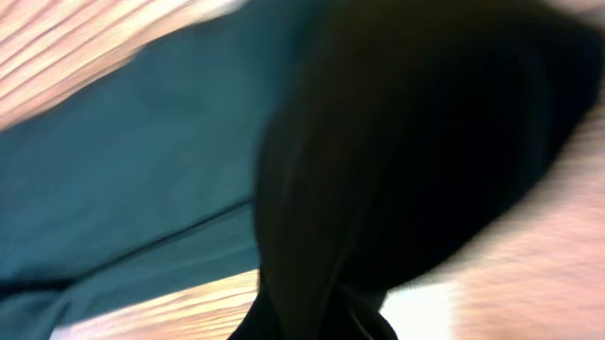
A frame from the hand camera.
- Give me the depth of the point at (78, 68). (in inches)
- 6.9 inches
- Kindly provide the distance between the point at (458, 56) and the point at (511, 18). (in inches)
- 0.9 inches
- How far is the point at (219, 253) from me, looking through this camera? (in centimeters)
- 22.6 centimeters
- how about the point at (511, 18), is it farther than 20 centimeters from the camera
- no
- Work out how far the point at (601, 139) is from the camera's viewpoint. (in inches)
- 5.8 inches
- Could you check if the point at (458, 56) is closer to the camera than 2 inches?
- no
